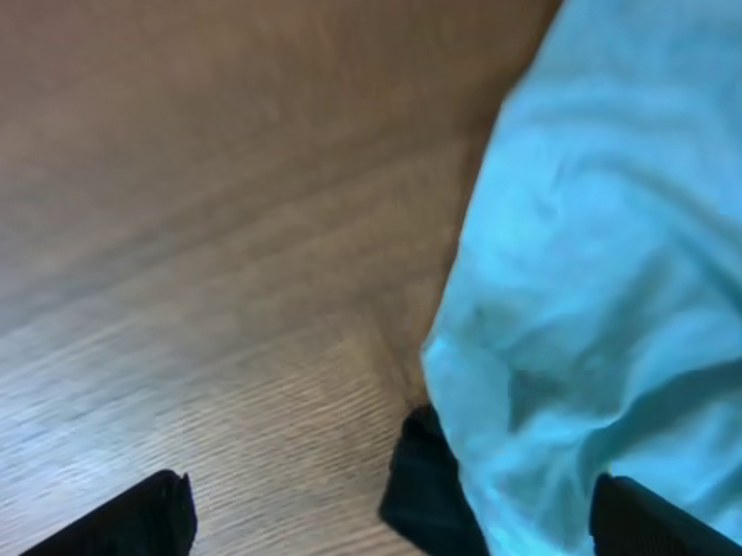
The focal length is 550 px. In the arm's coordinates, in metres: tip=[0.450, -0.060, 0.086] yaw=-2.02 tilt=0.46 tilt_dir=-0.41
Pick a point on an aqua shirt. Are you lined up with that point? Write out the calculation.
Aqua shirt: at (665, 252)
Spot straight below the gripper: (398, 409)
Gap right in the image: about 0.089 m
Gap up in the image: about 0.054 m
Image right, in the arm's axes = (cos(yaw), sin(yaw)) = (cos(-2.02), sin(-2.02)) = (-0.434, -0.901)
Image up, in the arm's axes = (-sin(yaw), cos(yaw)) = (0.901, -0.434)
Move = gap right * image right + gap up * image up = 0.089 * (-0.434, -0.901) + 0.054 * (0.901, -0.434) = (0.010, -0.104) m
New position = tip + move = (0.450, -0.060) + (0.010, -0.104) = (0.460, -0.164) m
Length of the move = sqrt(0.010^2 + (-0.104)^2) = 0.104 m
Lined up (within 0.02 m)? 0.104 >= 0.02, so no
